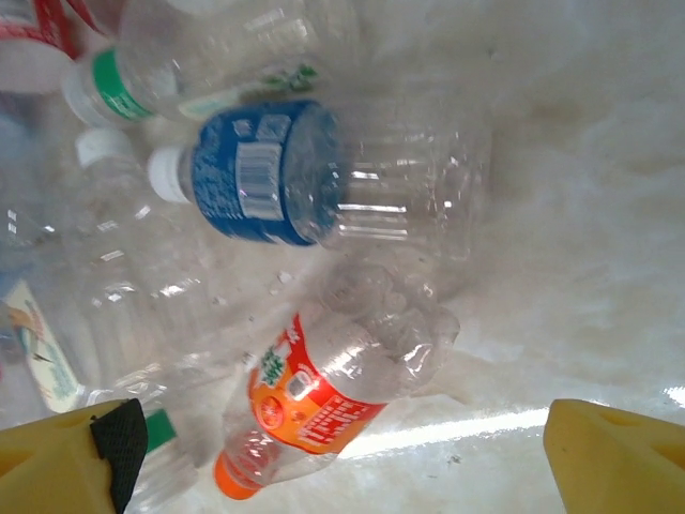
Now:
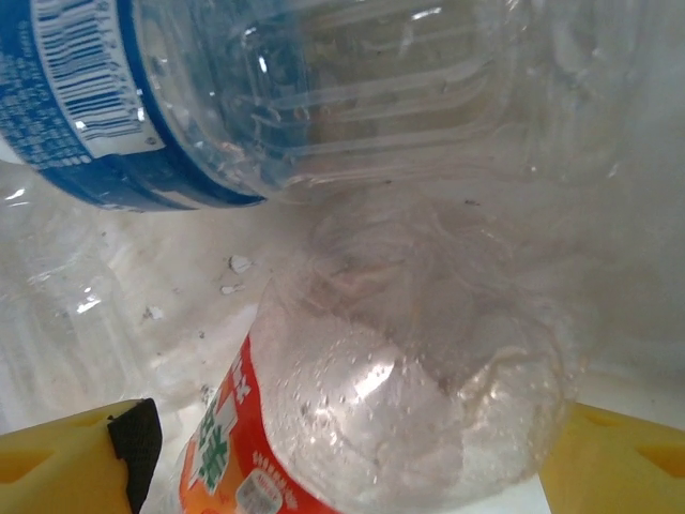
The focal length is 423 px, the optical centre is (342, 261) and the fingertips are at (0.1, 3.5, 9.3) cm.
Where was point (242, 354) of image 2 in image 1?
[294, 322]
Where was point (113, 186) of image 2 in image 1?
[246, 229]
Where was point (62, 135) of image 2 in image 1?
[233, 204]
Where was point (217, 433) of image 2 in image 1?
[276, 359]
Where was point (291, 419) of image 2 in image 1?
[321, 350]
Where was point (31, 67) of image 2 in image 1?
[229, 176]
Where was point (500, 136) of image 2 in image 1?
[419, 236]
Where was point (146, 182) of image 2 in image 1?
[265, 230]
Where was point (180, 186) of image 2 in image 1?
[281, 234]
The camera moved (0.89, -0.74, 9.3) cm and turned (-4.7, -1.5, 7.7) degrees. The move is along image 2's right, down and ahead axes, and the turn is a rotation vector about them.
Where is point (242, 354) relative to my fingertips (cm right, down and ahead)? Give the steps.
In image 1: (294, 322)
Lens distortion: small
With the camera's turn undone = (294, 322) rotated by (4.7, 1.5, -7.7) degrees = (312, 292)
Disparity in x = 312 - 242 = 70 px
Pixels from centre = 312 - 342 = -30 px
Depth = (focal length * move right - pixels from centre * move ahead) / disparity = (423 * 0.89 - (-30) * 9.3) / 70 = (376.47 - (-279)) / 70 = 655.47 / 70 = 9.4 cm
Right of the camera = (x - centre x) * depth / focal length = (242 - 342) * 9.4 / 423 = -2.2 cm
Down from the camera = (y - centre y) * depth / focal length = (354 - 261) * 9.4 / 423 = 2.1 cm
Offset = (right, down, depth) - fingertips = (-2.2, 2.1, 9.4) - (0.1, 3.5, 9.3) = (-2.3, -1.4, 0.1) cm
Would the fingertips close on that exact spot? maybe
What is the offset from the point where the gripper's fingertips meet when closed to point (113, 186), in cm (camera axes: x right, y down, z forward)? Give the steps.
In image 1: (246, 229)
Lens distortion: small
With the camera's turn undone = (246, 229) rotated by (4.7, 1.5, -7.7) degrees = (251, 207)
Disparity in x = 251 - 113 = 138 px
Pixels from centre = 251 - 342 = -91 px
Depth = (focal length * move right - pixels from centre * move ahead) / disparity = (423 * 0.89 - (-91) * 9.3) / 138 = (376.47 - (-846.3)) / 138 = 1222.77 / 138 = 8.9 cm
Right of the camera = (x - centre x) * depth / focal length = (113 - 342) * 8.9 / 423 = -4.8 cm
Down from the camera = (y - centre y) * depth / focal length = (186 - 261) * 8.9 / 423 = -1.6 cm
Offset = (right, down, depth) - fingertips = (-4.8, -1.6, 8.9) - (0.1, 3.5, 9.3) = (-4.9, -5.1, -0.4) cm
Would the fingertips close on that exact spot? no
